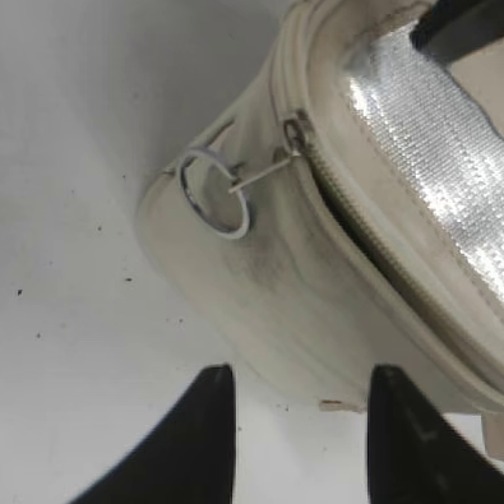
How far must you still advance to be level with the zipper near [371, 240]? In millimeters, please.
49
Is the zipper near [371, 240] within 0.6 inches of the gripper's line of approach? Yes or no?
No
